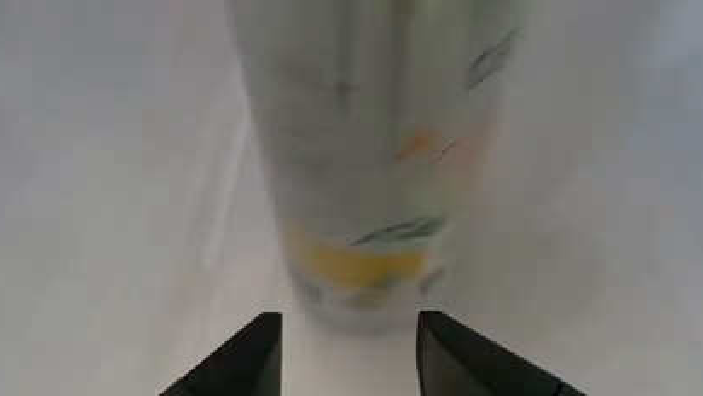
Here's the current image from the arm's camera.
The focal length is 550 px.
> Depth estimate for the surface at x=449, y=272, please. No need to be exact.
about 19 cm
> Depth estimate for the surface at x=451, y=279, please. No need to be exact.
about 19 cm
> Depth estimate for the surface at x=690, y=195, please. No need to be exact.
about 21 cm
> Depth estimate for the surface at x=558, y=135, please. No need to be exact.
about 23 cm
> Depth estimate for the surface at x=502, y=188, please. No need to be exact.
about 21 cm
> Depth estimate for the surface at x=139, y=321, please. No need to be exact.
about 18 cm
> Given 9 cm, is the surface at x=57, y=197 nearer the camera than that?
no
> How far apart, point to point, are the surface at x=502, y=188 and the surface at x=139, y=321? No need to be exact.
about 14 cm
